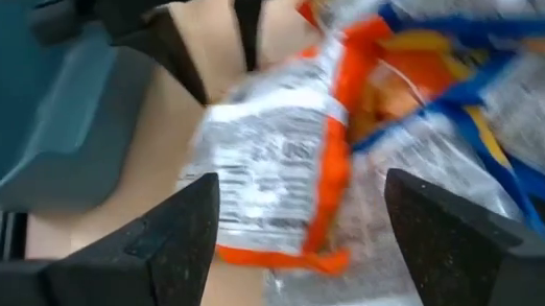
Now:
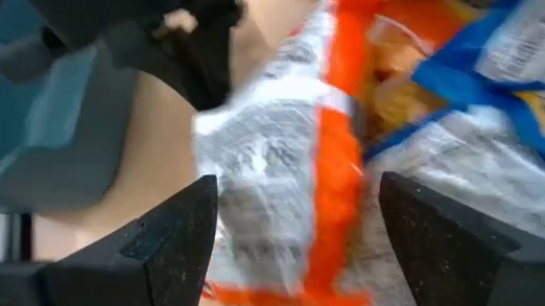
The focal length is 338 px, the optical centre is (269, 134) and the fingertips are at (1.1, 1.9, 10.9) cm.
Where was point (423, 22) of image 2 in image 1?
[420, 73]
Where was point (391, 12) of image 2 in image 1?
[391, 59]
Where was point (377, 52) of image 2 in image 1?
[377, 94]
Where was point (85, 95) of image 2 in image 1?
[102, 94]
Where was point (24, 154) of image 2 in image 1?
[37, 157]
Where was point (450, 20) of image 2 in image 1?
[445, 73]
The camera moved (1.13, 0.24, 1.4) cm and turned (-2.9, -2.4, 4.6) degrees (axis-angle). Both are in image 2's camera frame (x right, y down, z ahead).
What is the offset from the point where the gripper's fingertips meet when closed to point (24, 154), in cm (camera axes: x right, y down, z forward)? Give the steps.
Match in image 1: (37, 157)
Lens distortion: small
Without the rotation = (37, 157) rotated by (2.9, 2.4, -4.6) degrees = (60, 157)
Parallax in x = 60 - 24 = 36 px
Pixels from centre = 60 - 269 = -209 px
Depth = (focal length * move right - pixels from centre * move ahead) / parallax = (338 * 1.13 - (-209) * 1.4) / 36 = (381.94 - (-292.6)) / 36 = 674.54 / 36 = 18.7 cm
Right of the camera ~ -13.7 cm
Down from the camera ~ 1.1 cm
From the fingertips = (right, down, depth) - fingertips = (-13.7, 1.1, 18.7) - (1.1, 1.9, 10.9) = (-14.8, -0.8, 7.8) cm
Is that point where the fingertips would close? no
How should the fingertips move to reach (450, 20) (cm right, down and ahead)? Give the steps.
Match in image 1: (445, 73)
Lens distortion: small, but the point shifts too little to triangulate reliably
Estimated depth ~ 13.5 cm
Right of the camera = (x - centre x) * depth / focal length = (450 - 269) * 13.5 / 338 = 7.2 cm
Down from the camera = (y - centre y) * depth / focal length = (20 - 134) * 13.5 / 338 = -4.6 cm
From the fingertips = (right, down, depth) - fingertips = (7.2, -4.6, 13.5) - (1.1, 1.9, 10.9) = (6.1, -6.5, 2.6) cm
Is that point where the fingertips would close? no
